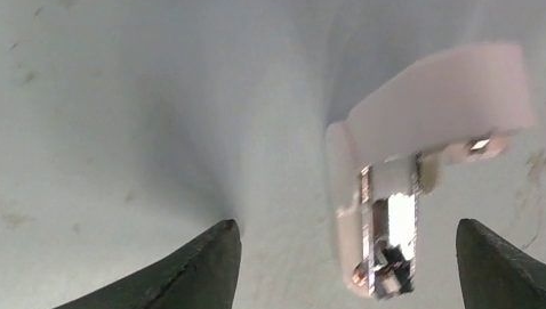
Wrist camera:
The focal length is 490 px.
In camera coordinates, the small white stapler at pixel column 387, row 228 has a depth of 0.144 meters.
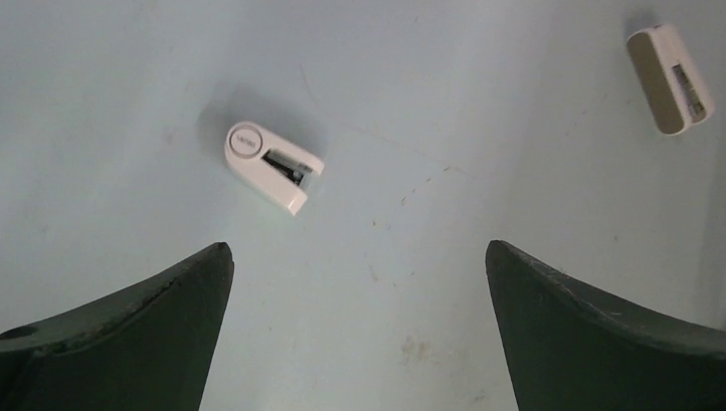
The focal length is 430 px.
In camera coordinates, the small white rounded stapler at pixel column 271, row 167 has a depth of 0.285 meters.
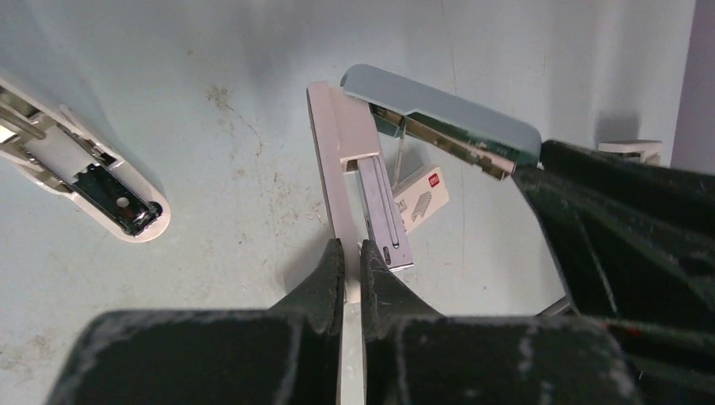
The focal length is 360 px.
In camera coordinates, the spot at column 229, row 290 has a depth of 0.209 meters.
